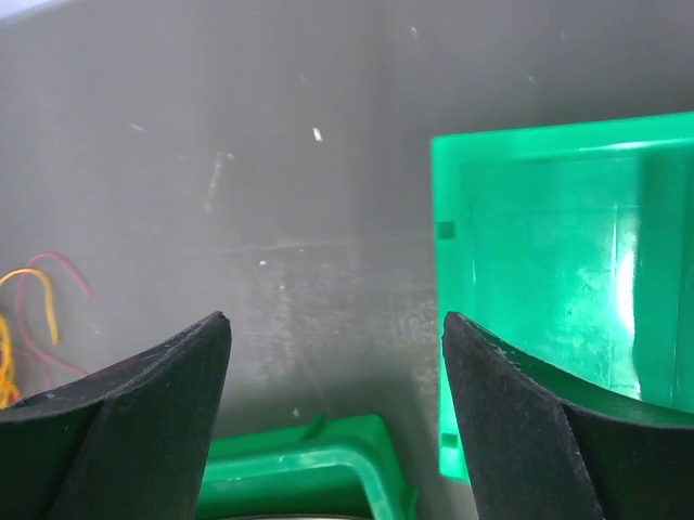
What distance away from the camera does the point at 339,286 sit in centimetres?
26.7

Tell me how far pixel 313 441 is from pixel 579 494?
0.595ft

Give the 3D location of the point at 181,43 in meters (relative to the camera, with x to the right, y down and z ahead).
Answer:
(-0.107, -0.143, 0.273)

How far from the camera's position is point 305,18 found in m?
0.245

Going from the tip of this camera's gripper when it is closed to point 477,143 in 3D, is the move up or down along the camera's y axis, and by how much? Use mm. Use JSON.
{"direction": "up", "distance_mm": 64}

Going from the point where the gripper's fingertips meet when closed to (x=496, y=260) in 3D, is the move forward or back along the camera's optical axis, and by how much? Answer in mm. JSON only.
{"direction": "forward", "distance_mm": 83}

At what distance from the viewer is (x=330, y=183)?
0.257 m

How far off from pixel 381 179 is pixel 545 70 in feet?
0.327

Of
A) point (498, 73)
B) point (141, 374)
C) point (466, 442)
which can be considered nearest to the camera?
point (141, 374)

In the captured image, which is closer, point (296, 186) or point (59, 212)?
point (296, 186)

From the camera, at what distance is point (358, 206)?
0.254 m

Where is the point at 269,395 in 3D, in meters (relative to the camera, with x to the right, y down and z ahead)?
(-0.054, 0.093, 0.299)

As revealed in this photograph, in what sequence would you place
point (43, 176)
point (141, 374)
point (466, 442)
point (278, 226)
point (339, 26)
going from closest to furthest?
point (141, 374)
point (466, 442)
point (339, 26)
point (278, 226)
point (43, 176)

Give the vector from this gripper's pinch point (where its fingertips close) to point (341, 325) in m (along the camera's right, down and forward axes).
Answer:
(0.000, 0.019, 0.122)

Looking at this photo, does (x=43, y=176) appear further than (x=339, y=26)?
Yes

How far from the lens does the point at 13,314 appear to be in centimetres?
37.2

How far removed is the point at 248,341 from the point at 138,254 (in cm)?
10.8

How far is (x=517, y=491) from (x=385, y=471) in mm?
145

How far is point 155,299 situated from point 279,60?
0.628ft

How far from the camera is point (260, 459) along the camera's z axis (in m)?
0.234

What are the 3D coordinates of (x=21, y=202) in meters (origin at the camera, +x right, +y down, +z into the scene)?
(-0.268, -0.051, 0.345)

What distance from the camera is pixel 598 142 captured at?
0.142 meters

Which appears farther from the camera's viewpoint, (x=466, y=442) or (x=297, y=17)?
(x=297, y=17)

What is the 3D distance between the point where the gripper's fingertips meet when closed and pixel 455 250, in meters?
0.054

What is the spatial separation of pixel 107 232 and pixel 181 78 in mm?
129

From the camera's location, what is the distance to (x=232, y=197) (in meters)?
0.280

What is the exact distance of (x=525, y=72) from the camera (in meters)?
0.214
